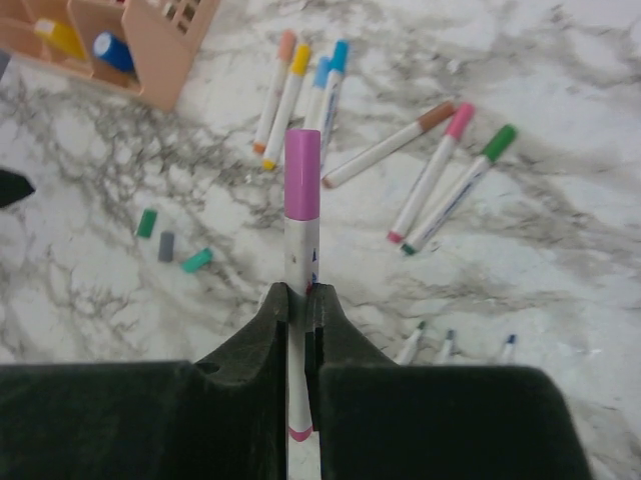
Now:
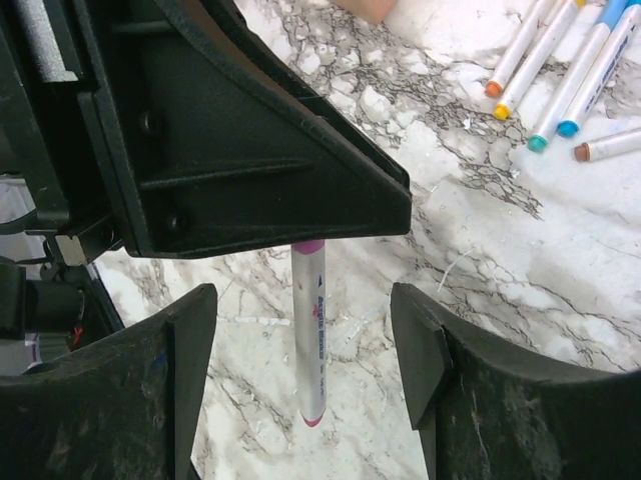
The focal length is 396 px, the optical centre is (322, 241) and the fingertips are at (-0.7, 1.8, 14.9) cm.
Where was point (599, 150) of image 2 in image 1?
[336, 177]
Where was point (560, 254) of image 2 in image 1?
[333, 263]
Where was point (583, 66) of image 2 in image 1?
[310, 119]
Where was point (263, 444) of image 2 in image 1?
out of view
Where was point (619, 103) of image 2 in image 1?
[343, 140]
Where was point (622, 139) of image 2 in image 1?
[346, 166]
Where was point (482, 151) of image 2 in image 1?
[263, 197]
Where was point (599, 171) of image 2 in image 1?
[343, 193]
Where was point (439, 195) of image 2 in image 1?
[241, 240]
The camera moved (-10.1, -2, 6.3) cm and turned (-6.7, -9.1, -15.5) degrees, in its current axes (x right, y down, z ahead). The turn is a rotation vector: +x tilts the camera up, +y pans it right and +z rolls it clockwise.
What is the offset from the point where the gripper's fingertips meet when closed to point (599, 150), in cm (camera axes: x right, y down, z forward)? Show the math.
Same point in image 1: (336, 177)
Lens distortion: small
With the camera's turn undone = (336, 177) rotated by (6.7, 9.1, 15.5) degrees = (424, 142)
Shift in x = 424 - 599 = -175 px
Pixels from centre = 424 - 322 = 102 px
Depth = (focal length * move right - pixels from centre * move ahead) / shift = (396 * (-10.1) - 102 * 6.3) / (-175) = (-3999.6 - 642.6) / (-175) = -4642.2 / (-175) = 26.5 cm
Right of the camera: about 18.8 cm
Down from the camera: about -6.2 cm
Offset = (right, down, depth) - fingertips = (18.8, -6.2, 26.5) - (-0.7, 1.8, 14.9) = (19.5, -8.0, 11.6) cm
Between the fingers? no
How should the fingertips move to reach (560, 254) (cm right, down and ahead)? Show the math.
Same point in image 1: (333, 263)
Lens distortion: small
With the camera's turn undone = (333, 263) rotated by (6.7, 9.1, 15.5) degrees = (396, 228)
Shift in x = 396 - 560 = -164 px
Pixels from centre = 396 - 322 = 74 px
Depth = (focal length * move right - pixels from centre * move ahead) / shift = (396 * (-10.1) - 74 * 6.3) / (-164) = (-3999.6 - 466.2) / (-164) = -4465.8 / (-164) = 27.2 cm
Right of the camera: about 16.5 cm
Down from the camera: about 0.9 cm
Offset = (right, down, depth) - fingertips = (16.5, 0.9, 27.2) - (-0.7, 1.8, 14.9) = (17.2, -0.9, 12.3) cm
Between the fingers? no
